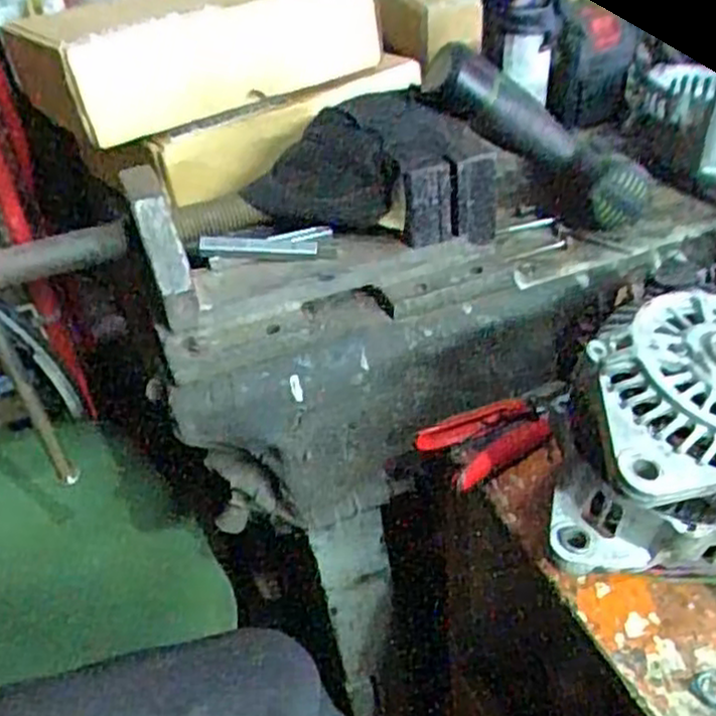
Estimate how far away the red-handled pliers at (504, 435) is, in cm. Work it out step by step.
Edges: (417, 450), (565, 384)
True size across the line of sight ≈ 11.5 cm
Size in pixels = √((565 - 417)² + (450 - 384)²) = 162 px
Focal length ≈ 780 px
Distance = focal length × true size / size in pixels = 780 × 11.5 / 162 = 55.4 cm
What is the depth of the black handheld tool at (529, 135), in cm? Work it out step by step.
Edges: (426, 70), (640, 219)
True size across the line of sight ≈ 19.5 cm
Size in pixels = √((640 - 426)² + (219 - 70)²) = 261 px
Distance = focal length × true size / size in pixels = 780 × 19.5 / 261 = 58.3 cm
